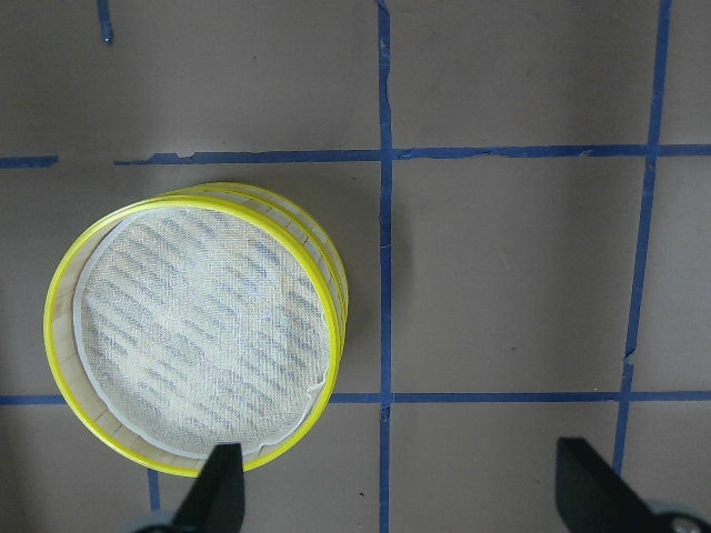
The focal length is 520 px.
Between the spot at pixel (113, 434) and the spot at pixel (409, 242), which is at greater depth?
spot at pixel (409, 242)
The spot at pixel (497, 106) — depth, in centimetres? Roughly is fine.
45
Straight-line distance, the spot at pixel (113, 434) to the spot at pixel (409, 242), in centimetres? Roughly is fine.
29
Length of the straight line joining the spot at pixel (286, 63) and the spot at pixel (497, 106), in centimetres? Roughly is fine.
19
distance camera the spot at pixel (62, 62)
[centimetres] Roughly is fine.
45
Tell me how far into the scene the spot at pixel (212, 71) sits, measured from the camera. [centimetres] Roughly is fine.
45
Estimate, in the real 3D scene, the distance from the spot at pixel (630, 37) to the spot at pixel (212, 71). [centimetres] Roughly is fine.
36
